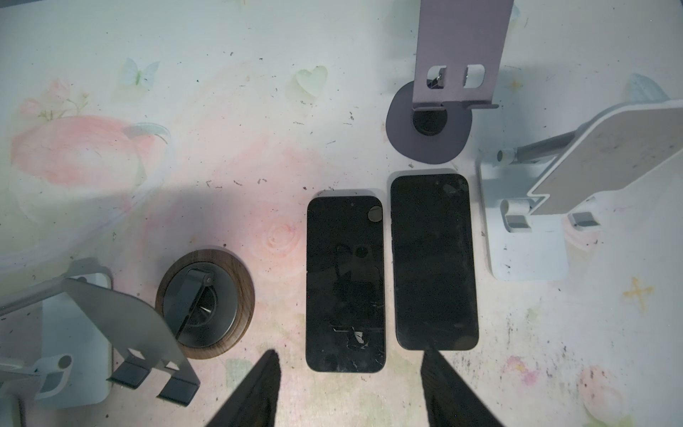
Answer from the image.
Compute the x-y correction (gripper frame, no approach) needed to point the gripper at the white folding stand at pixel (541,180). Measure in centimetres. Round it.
13 centimetres right, 4 centimetres up
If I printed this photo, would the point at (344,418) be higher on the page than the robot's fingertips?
no
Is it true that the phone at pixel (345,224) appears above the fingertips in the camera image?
yes
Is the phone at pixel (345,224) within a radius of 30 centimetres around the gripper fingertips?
yes
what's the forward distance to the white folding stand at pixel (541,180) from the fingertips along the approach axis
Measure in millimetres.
88 millimetres
